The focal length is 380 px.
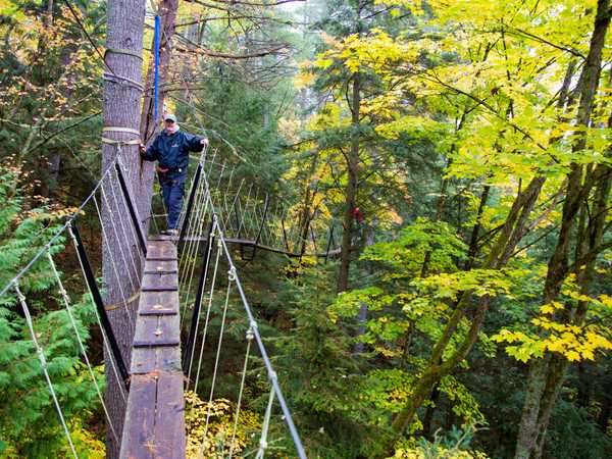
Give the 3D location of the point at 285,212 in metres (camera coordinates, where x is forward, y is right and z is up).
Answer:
(8.81, -0.48, 0.39)

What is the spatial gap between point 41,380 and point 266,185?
20.0 feet

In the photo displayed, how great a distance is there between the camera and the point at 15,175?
14.3 ft

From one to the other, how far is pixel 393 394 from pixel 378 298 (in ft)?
5.75

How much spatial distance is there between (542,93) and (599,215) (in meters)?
1.94

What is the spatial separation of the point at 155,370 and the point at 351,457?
9.77ft

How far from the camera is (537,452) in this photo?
14.7 feet

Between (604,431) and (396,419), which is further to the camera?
(604,431)

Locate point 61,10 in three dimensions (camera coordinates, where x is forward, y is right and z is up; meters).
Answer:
(6.46, -4.14, 3.71)

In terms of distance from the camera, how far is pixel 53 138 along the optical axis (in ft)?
20.3

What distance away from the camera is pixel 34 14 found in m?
6.76

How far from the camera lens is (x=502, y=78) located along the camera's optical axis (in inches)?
160

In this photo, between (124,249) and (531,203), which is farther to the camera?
(531,203)

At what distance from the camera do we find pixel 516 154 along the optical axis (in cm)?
381

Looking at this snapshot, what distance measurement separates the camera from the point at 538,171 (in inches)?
156

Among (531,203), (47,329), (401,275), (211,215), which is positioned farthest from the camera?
(401,275)

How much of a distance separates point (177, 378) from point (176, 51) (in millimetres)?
4614

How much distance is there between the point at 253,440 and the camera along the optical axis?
4.00 meters

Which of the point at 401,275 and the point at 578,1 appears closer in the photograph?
the point at 578,1

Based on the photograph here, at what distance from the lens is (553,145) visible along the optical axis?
12.0ft

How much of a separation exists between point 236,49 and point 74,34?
3.00m

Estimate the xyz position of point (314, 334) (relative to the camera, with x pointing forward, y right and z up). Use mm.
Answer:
(3947, 90, -1083)

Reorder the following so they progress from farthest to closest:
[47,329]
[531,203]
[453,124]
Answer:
[453,124] > [531,203] > [47,329]
